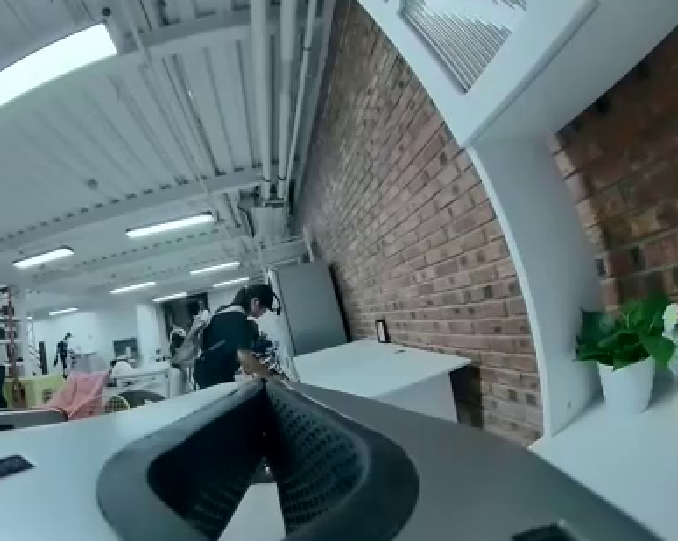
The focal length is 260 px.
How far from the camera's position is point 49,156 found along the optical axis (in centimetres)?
138.6

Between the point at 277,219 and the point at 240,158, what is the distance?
4.269 feet

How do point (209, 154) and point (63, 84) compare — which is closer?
point (63, 84)

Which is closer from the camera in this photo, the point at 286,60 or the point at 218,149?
the point at 286,60

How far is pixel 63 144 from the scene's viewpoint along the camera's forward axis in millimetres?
1383

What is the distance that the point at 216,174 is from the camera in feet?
9.214

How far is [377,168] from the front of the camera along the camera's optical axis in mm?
1347

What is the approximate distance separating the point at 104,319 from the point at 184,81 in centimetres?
426.1

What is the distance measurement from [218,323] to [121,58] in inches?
70.71

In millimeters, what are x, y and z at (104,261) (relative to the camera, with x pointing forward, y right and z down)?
(3230, -3781, -98)

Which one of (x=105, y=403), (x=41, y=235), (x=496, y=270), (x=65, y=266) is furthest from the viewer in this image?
(x=65, y=266)

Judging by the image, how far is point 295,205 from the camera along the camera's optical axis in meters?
3.665

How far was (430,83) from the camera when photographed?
1.426 feet

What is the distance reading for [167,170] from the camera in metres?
2.388

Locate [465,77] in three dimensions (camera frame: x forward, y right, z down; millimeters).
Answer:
(374, 224, -306)

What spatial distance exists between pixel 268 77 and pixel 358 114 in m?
0.667

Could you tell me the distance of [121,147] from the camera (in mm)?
1785

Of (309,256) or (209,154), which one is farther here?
(309,256)

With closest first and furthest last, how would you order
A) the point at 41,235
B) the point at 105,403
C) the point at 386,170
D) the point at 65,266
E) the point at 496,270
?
the point at 496,270
the point at 386,170
the point at 105,403
the point at 41,235
the point at 65,266

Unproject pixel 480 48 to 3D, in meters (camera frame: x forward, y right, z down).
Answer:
(0.321, 0.235, -0.323)

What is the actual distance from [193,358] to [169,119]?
6.563 ft

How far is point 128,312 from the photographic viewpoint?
3605 mm

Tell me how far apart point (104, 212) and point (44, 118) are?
1.584 m
